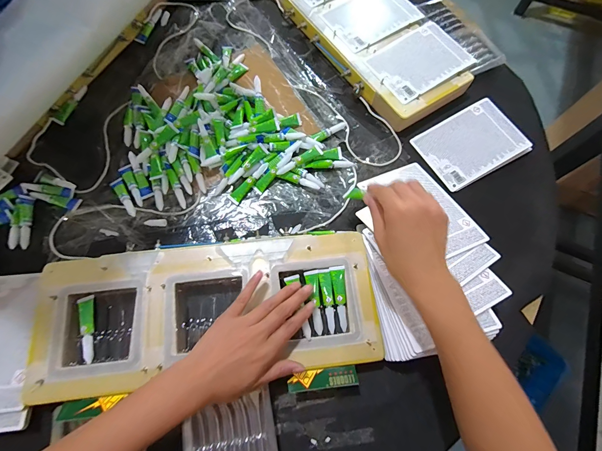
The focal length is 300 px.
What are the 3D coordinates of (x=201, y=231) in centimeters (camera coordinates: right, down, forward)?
(-15.1, 0.9, 46.1)

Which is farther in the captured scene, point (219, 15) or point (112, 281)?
point (219, 15)

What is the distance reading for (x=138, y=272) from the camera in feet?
1.30

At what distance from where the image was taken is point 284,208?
476 mm

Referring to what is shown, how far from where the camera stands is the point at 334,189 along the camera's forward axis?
48.6 cm

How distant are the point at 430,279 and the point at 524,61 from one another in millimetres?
1813

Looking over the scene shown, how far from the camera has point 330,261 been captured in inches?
16.15

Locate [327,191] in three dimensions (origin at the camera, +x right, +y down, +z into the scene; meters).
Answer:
(0.042, -0.054, 0.483)

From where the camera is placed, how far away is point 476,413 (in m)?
0.28

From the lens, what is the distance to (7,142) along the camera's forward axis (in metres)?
0.35

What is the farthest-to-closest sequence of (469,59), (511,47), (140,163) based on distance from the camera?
(511,47)
(469,59)
(140,163)

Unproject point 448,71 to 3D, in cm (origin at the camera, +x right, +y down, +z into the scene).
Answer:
(25.2, -26.4, 51.8)

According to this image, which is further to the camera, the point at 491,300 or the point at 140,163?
the point at 140,163

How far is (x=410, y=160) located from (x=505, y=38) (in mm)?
1653

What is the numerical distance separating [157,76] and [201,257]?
36.3 cm

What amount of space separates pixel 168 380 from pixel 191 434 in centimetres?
10.3

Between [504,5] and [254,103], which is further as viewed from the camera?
[504,5]

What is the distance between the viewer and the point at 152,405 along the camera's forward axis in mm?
290

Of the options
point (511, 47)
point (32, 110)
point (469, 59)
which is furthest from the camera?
point (511, 47)

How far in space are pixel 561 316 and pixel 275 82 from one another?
1.38 metres

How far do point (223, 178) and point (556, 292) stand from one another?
4.751 ft

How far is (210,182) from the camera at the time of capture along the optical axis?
1.592ft

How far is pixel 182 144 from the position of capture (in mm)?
485
